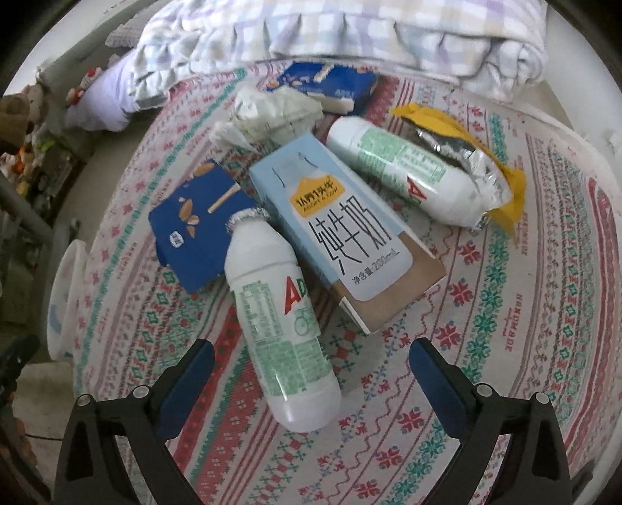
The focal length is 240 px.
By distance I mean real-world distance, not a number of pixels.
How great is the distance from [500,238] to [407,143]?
0.306 feet

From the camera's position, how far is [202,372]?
0.088 metres

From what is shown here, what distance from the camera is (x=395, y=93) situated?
179mm

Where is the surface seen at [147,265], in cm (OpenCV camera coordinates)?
(-13.9, -0.7, 16.8)

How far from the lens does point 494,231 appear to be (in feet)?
0.436

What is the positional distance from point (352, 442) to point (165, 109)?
433mm

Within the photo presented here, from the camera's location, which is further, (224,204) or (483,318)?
(224,204)

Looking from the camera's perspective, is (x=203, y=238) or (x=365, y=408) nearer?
(x=365, y=408)

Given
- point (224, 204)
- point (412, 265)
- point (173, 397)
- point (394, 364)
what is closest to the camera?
point (173, 397)

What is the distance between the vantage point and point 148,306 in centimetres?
15.7

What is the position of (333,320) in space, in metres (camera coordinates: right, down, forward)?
(0.012, 0.027, 0.136)

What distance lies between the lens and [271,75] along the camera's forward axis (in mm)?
211

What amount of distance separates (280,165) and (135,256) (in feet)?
0.511

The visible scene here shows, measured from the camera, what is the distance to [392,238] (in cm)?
10.6

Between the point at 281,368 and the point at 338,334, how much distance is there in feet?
0.144

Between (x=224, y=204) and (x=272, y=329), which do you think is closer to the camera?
(x=272, y=329)

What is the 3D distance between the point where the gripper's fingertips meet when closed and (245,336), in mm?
41

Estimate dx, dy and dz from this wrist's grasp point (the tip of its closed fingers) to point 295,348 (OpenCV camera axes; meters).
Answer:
(-0.009, -0.003, -0.026)

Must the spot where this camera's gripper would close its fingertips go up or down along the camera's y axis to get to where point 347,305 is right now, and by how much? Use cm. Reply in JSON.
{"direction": "up", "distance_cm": 2.2}

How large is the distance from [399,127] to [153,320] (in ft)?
0.836

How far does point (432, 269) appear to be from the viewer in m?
0.099

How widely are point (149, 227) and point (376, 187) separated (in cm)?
19.5

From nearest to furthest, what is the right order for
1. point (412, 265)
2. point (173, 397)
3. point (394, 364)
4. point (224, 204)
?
point (173, 397) < point (412, 265) < point (394, 364) < point (224, 204)

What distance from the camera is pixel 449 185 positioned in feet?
0.364

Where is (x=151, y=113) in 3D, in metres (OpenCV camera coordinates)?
(-0.779, -0.774, 0.765)

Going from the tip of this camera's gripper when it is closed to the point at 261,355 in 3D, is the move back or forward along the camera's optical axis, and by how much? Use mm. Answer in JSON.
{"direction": "back", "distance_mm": 26}

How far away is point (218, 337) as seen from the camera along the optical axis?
143mm
